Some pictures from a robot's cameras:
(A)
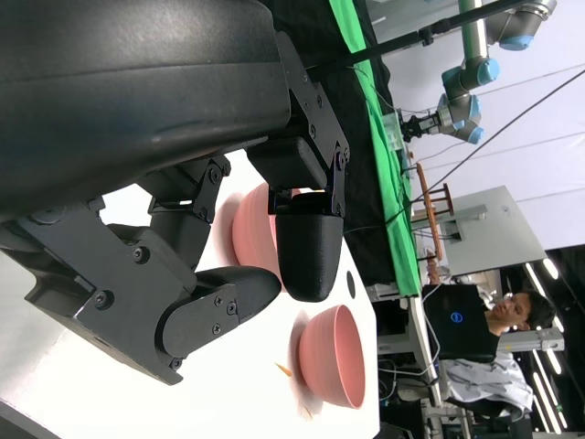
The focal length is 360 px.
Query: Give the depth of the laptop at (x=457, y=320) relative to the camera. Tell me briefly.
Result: Measured from the camera, the laptop at (x=457, y=320) is 1.68 m away.
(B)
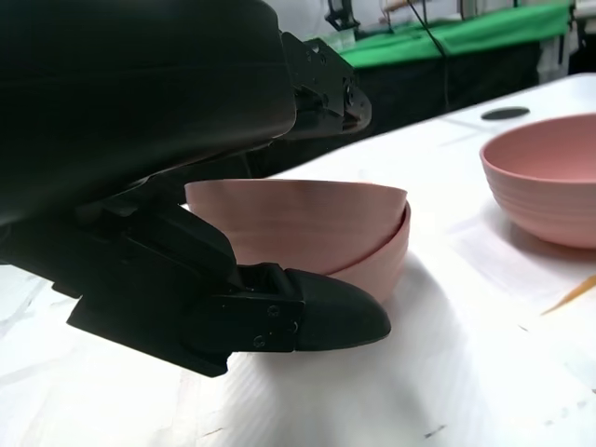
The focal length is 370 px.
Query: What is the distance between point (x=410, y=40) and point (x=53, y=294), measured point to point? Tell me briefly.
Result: Point (x=410, y=40) and point (x=53, y=294) sit about 0.87 m from each other.
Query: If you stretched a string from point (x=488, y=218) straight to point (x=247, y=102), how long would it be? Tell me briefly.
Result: The 3D distance between point (x=488, y=218) and point (x=247, y=102) comes to 0.26 m.
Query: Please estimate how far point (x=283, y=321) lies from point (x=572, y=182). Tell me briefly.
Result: The distance separating point (x=283, y=321) and point (x=572, y=182) is roughly 0.17 m.
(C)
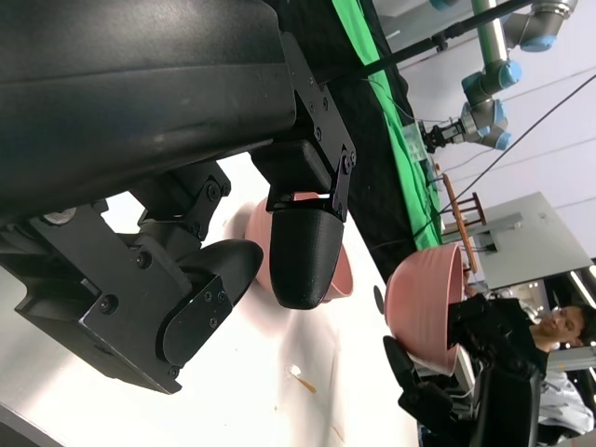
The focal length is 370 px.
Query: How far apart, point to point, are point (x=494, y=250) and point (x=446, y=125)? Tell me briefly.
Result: The real-world distance between point (x=494, y=250) and point (x=446, y=125) is approximately 0.63 m.
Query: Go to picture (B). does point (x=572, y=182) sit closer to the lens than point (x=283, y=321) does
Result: No.
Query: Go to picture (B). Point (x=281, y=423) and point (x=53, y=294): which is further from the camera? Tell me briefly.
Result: Between point (x=281, y=423) and point (x=53, y=294), the object deeper in the scene is point (x=53, y=294).
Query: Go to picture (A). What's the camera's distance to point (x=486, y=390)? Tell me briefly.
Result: Point (x=486, y=390) lies at roughly 2.09 m from the camera.
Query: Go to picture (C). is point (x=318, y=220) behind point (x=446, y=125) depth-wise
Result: No.
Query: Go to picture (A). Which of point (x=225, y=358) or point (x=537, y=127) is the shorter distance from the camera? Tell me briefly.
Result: For point (x=225, y=358) versus point (x=537, y=127), closer to the camera is point (x=225, y=358).
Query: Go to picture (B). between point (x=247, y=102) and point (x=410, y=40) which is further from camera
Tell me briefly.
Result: Comparing how far point (x=247, y=102) and point (x=410, y=40) are from the camera, the farther is point (x=410, y=40).
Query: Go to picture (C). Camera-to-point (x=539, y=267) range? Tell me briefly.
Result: Seen from the camera, point (x=539, y=267) lies at a depth of 1.47 m.
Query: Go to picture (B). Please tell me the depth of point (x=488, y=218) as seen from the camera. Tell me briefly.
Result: The camera sees point (x=488, y=218) at a depth of 0.29 m.
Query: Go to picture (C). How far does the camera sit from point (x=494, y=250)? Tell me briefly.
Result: Along the camera's viewing axis, point (x=494, y=250) is 1.65 m out.
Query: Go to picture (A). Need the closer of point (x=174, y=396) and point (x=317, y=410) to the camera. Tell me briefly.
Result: Of point (x=174, y=396) and point (x=317, y=410), the lower depth value goes to point (x=174, y=396).
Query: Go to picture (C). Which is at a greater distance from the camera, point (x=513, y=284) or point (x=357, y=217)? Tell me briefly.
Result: Of point (x=513, y=284) and point (x=357, y=217), the more remote from the camera is point (x=513, y=284).
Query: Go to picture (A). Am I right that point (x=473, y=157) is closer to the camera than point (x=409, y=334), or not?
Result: No.
